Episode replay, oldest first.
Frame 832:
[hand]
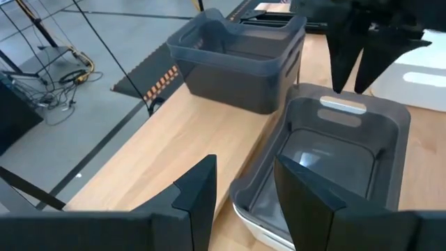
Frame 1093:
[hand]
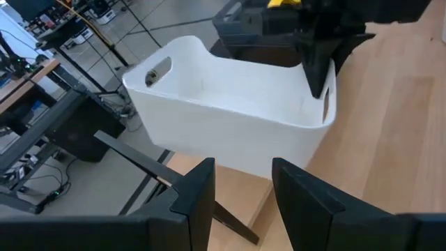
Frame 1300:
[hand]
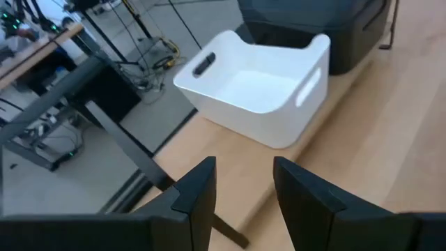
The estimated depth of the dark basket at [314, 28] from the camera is 0.30 m.
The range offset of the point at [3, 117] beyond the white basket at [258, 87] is 2.29 m.
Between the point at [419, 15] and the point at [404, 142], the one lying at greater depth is the point at [419, 15].
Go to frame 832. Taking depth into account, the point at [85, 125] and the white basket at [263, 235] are 2.45 m apart.
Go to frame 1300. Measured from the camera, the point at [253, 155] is 0.32 m away.
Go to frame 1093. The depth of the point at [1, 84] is 2.48 m.
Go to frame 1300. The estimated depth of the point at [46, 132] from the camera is 3.04 m.
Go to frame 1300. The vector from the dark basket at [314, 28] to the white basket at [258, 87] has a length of 0.12 m.
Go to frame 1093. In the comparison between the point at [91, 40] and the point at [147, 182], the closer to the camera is the point at [147, 182].
